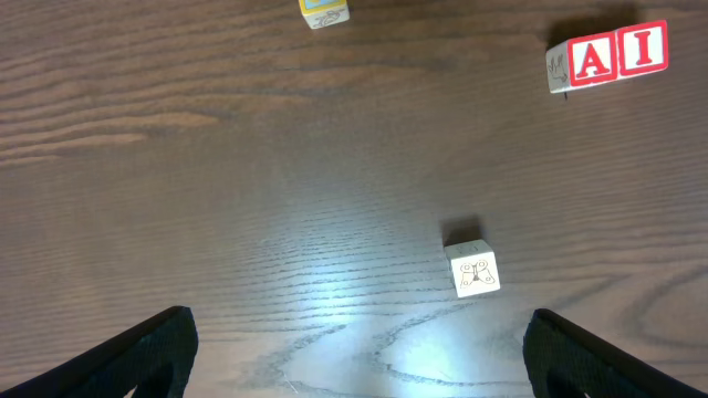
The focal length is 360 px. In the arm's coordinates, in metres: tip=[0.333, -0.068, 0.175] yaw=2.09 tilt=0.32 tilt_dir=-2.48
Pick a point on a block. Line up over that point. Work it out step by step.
Block: pixel (470, 254)
Spot straight below the gripper: (366, 210)
Offset right in the picture ≈ 0.073 m
Offset up in the picture ≈ -0.024 m
Picture right, in the arm's axes = (cos(yaw), sin(yaw)) = (cos(2.09), sin(2.09)) = (-0.496, 0.868)
Picture up, in the arm's axes = (-sin(yaw), cos(yaw)) = (-0.868, -0.496)
Move = offset right × picture right + offset up × picture up = 0.073 × (-0.496, 0.868) + (-0.024) × (-0.868, -0.496) = (-0.015, 0.075) m
Target = tip + move = (0.333, -0.068) + (-0.015, 0.075) = (0.318, 0.007) m
Distance to move = √((-0.015)² + 0.075²) = 0.076 m
Lined up before moving (within 0.02 m)? 0.076 ≥ 0.02, so no
